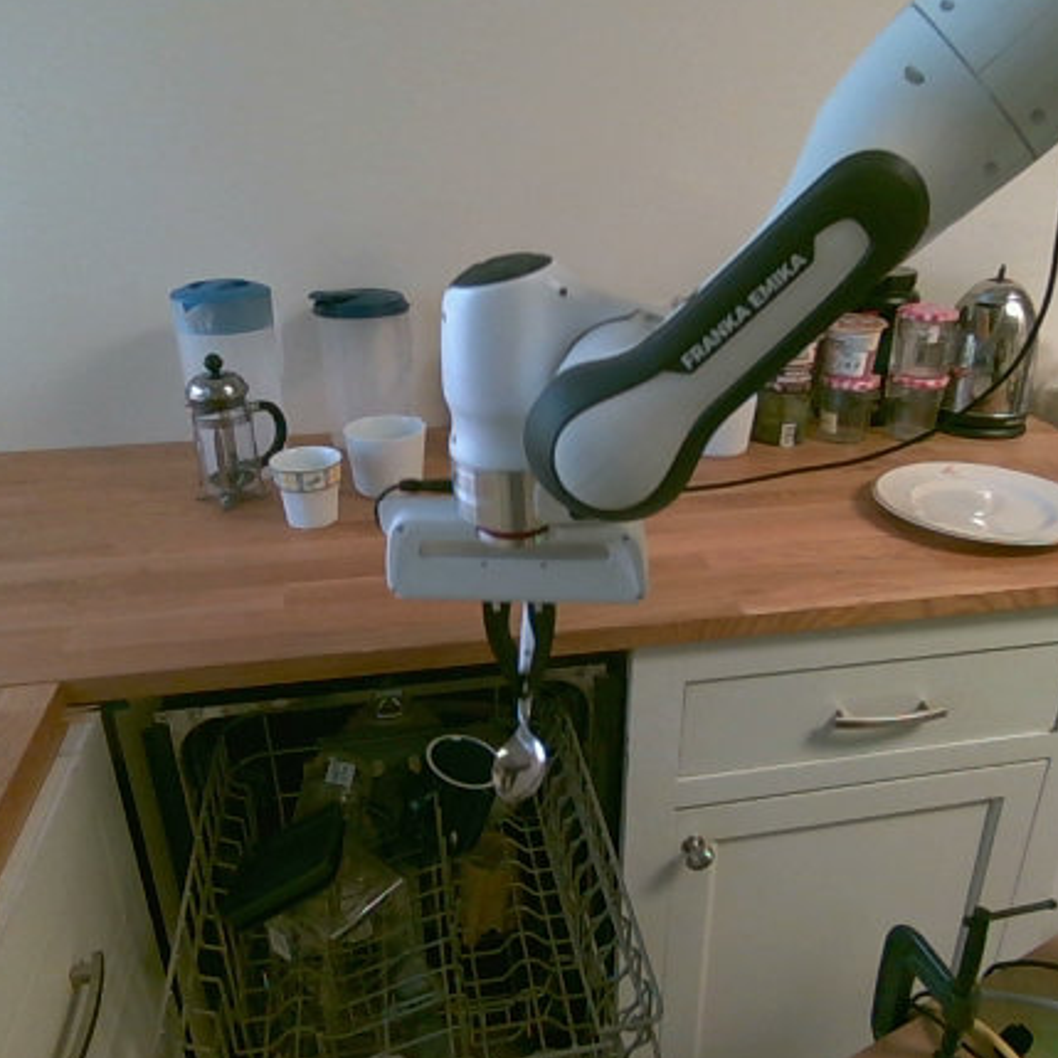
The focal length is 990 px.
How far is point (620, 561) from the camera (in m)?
0.731
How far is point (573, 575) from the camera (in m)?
0.744
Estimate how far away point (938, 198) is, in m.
0.515
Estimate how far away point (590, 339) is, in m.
0.624
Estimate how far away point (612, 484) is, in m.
0.567
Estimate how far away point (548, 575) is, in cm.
74.7
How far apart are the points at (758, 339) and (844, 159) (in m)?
0.099
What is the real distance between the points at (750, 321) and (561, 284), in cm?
15.5
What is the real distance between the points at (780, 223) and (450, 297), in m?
0.226
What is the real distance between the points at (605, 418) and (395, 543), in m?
0.253
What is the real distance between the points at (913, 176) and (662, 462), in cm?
19.5
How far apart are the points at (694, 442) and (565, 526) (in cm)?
17.2
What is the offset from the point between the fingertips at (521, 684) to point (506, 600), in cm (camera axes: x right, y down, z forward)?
-1.0, -7.3, -5.5
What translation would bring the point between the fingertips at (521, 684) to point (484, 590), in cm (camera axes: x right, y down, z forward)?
-2.7, -8.1, -6.5
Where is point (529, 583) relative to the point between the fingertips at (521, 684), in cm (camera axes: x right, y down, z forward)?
0.7, -8.7, -7.4
